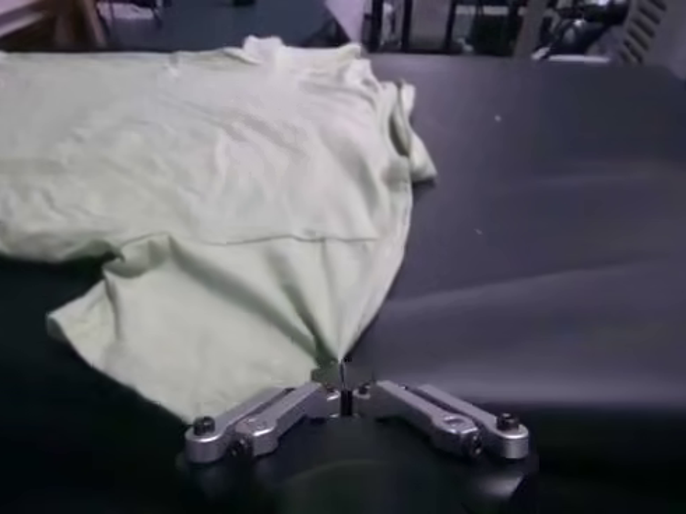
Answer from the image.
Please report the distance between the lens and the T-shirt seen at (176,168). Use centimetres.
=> The depth of the T-shirt seen at (176,168) is 38.1 cm.
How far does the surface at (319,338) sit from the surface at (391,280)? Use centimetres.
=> Between the surface at (391,280) and the surface at (319,338), the distance is 6.9 cm.
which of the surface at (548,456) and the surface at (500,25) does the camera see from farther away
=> Between the surface at (548,456) and the surface at (500,25), the greater distance from the camera belongs to the surface at (500,25).
